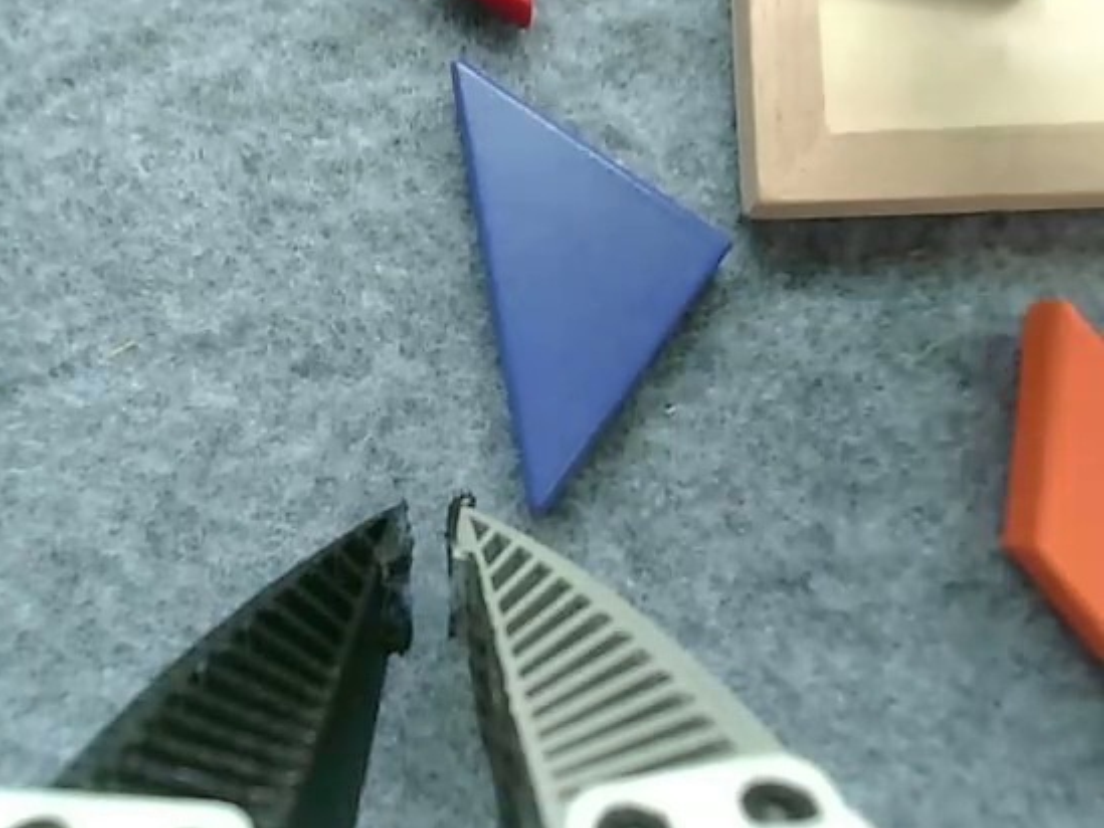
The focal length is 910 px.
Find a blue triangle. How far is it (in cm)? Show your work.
Position in the image: (602, 264)
Opposite edges: (490, 288), (726, 246)
Span in pixels = √((726 - 490)² + (288 - 246)²) = 240 px
Actual span ≈ 3.3 cm
Depth = focal length · actual span / span in pixels = 910 · 3.3 / 240 = 12.5 cm
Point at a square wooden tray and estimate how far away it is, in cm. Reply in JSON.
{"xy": [909, 83], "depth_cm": 13.2}
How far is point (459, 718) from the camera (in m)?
0.132
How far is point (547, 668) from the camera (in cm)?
9.2
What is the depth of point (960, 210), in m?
0.128
